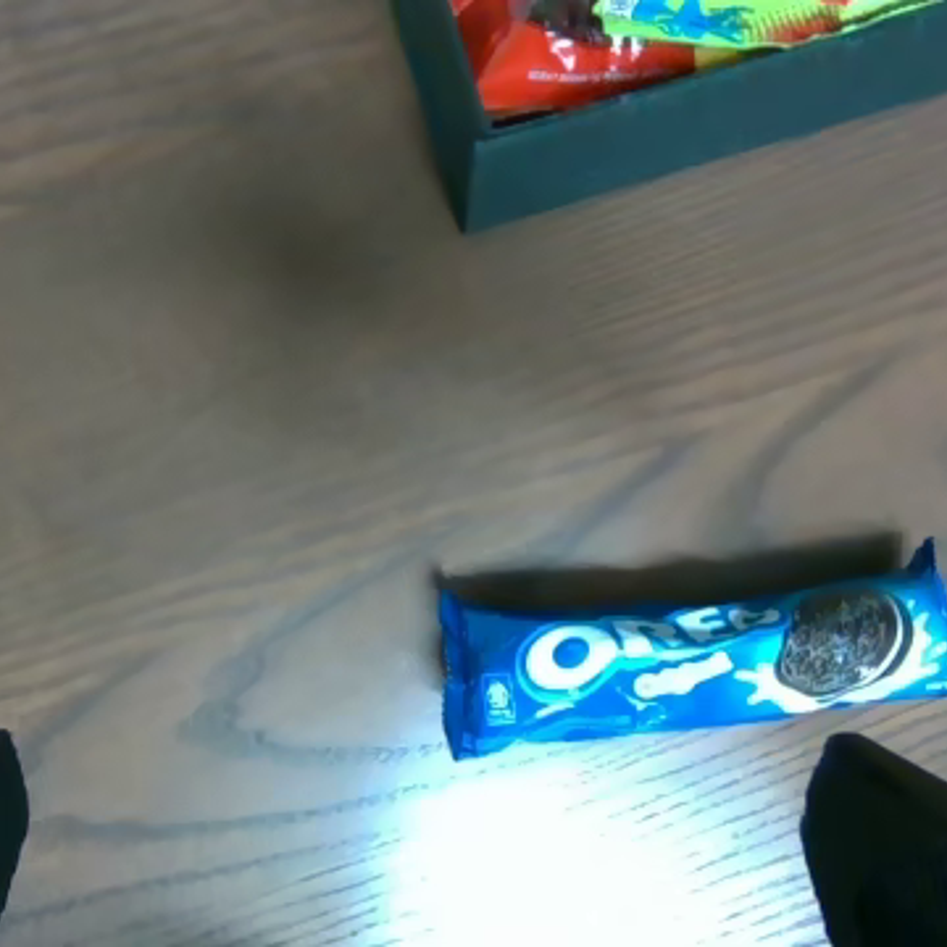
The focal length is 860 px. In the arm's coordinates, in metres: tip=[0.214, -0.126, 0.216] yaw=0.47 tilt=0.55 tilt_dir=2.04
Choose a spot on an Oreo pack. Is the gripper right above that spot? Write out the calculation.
Oreo pack: at (714, 653)
Spot straight below the gripper: (405, 622)
Error right in the picture ≈ 0.099 m
Error up in the picture ≈ -0.006 m
Picture right, in the arm's axes = (cos(yaw), sin(yaw)) = (cos(0.47), sin(0.47)) = (0.892, 0.453)
Picture up, in the arm's axes = (-sin(yaw), cos(yaw)) = (-0.453, 0.892)
Move = error right × picture right + error up × picture up = 0.099 × (0.892, 0.453) + (-0.006) × (-0.453, 0.892) = (0.091, 0.039) m
Target = tip + move = (0.214, -0.126) + (0.091, 0.039) = (0.305, -0.087) m
Distance to move = √(0.091² + 0.039²) = 0.099 m
Lined up (within 0.02 m)? 0.099 ≥ 0.02, so no
